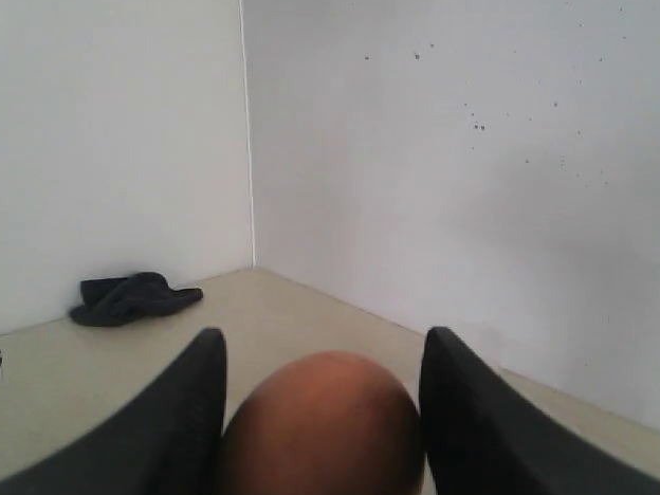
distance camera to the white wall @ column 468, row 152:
67.3cm
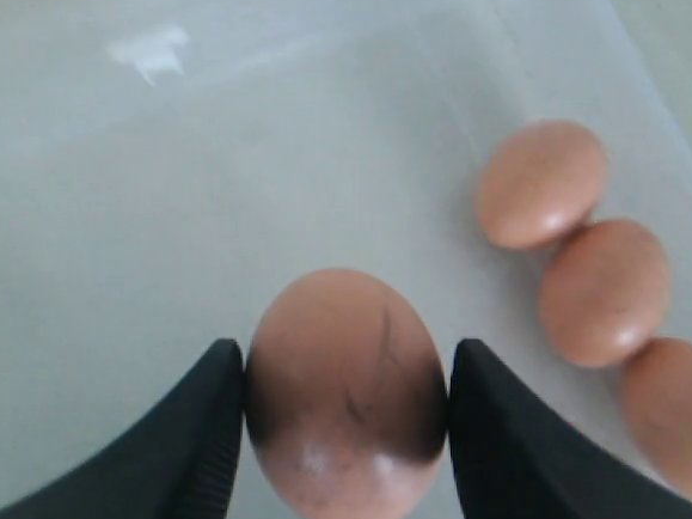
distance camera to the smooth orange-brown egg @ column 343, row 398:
10.2cm
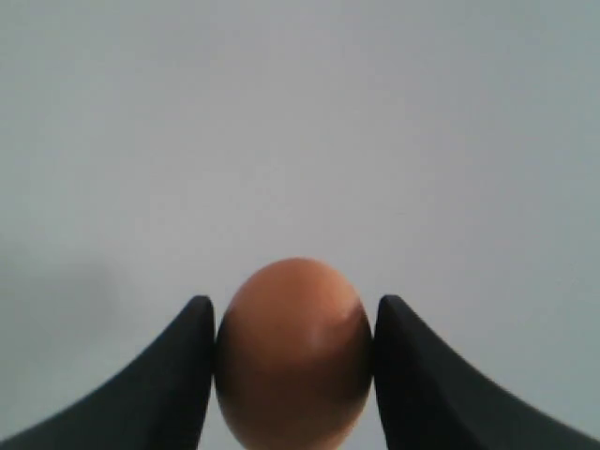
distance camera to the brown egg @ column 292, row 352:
9.9cm
